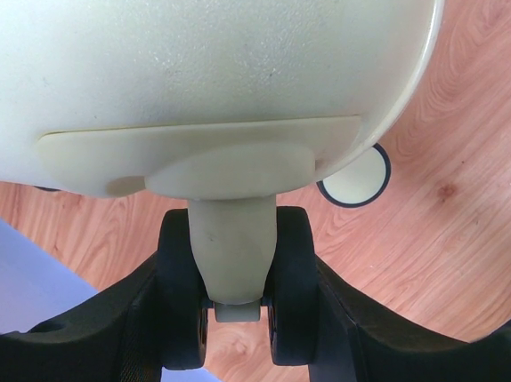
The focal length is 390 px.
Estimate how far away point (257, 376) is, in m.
0.457
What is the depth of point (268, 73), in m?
0.068
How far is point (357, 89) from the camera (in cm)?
7.3
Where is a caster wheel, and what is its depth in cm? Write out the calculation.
Position in the image: (178, 276)
Edges: (177, 209), (187, 369)
Span in pixels = sqrt((187 - 177)^2 + (369 - 209)^2) = 160 px
Physical span: about 4.7 cm
Distance from the camera = focal length * physical span / span in pixels = 390 * 4.7 / 160 = 11.5 cm
